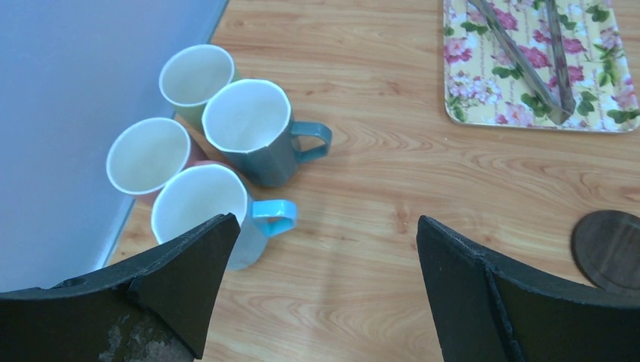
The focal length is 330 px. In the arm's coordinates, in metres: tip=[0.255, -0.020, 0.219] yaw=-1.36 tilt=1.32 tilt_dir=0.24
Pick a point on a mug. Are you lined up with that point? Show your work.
Mug: pixel (254, 131)
Going straight down, the gripper lands at: (344, 285)
Error right in the image: about -0.095 m
Error up in the image: about 0.157 m
Image right, in the arm's axes = (cos(yaw), sin(yaw)) = (cos(-1.36), sin(-1.36)) = (0.209, -0.978)
Image up, in the arm's axes = (-sin(yaw), cos(yaw)) = (0.978, 0.209)
Move = error right * image right + error up * image up = -0.095 * (0.209, -0.978) + 0.157 * (0.978, 0.209) = (0.134, 0.126) m
Goal = tip + move = (0.255, -0.020) + (0.134, 0.126) = (0.389, 0.106) m
Distance to move = sqrt(0.134^2 + 0.126^2) = 0.184 m
Lined up (within 0.02 m)? 0.184 >= 0.02, so no
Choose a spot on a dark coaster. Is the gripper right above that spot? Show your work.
Dark coaster: pixel (605, 237)
Going straight down, the gripper lands at: (344, 285)
Error right in the image: about 0.267 m
Error up in the image: about 0.045 m
Image right, in the arm's axes = (cos(yaw), sin(yaw)) = (cos(-1.36), sin(-1.36)) = (0.209, -0.978)
Image up, in the arm's axes = (-sin(yaw), cos(yaw)) = (0.978, 0.209)
Move = error right * image right + error up * image up = 0.267 * (0.209, -0.978) + 0.045 * (0.978, 0.209) = (0.100, -0.252) m
Goal = tip + move = (0.255, -0.020) + (0.100, -0.252) = (0.355, -0.272) m
Distance to move = sqrt(0.100^2 + (-0.252)^2) = 0.271 m
Lined up (within 0.02 m)? 0.271 >= 0.02, so no
